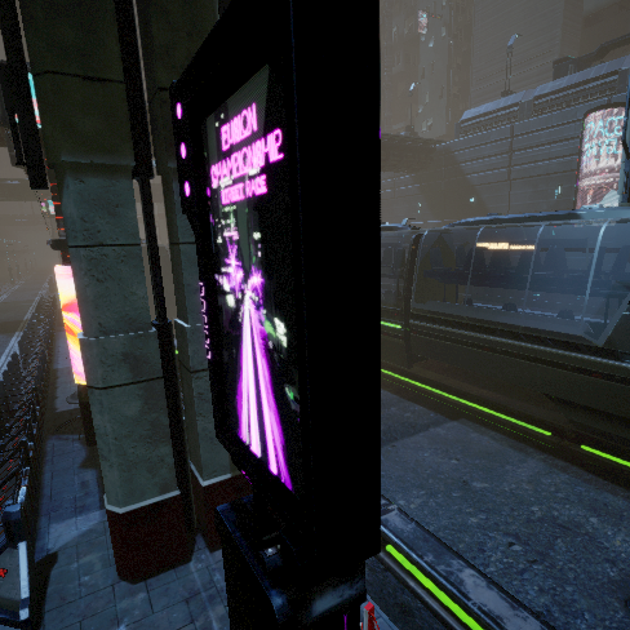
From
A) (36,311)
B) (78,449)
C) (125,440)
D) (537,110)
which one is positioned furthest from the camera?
(537,110)

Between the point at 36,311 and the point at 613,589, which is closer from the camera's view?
the point at 613,589

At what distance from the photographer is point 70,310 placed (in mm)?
12815

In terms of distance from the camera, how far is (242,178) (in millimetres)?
2873

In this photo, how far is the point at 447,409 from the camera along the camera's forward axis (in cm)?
1395

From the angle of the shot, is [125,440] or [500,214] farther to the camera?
[500,214]

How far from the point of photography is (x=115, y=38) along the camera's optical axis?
16.1 feet

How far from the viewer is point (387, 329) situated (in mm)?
15527

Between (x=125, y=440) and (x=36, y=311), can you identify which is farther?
(x=36, y=311)

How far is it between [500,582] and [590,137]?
87.9ft

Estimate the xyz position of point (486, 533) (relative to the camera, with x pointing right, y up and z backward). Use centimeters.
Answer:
(342, -439, -798)

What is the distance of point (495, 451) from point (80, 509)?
999 cm

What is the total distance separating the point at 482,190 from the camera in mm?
31670

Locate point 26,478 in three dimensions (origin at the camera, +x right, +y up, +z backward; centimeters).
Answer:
(-523, -298, -738)

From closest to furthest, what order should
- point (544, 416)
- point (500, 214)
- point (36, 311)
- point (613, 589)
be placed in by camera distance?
point (613, 589), point (544, 416), point (500, 214), point (36, 311)

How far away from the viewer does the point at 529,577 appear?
22.6 feet

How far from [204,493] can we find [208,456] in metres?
0.58

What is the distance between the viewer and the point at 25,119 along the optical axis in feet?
15.8

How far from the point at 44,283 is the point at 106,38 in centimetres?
6720

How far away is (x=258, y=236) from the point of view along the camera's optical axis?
275cm

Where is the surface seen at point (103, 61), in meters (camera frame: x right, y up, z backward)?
(-2.38, 2.84, -4.86)

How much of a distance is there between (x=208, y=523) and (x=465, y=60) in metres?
55.4

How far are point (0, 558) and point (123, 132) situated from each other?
5.91 m
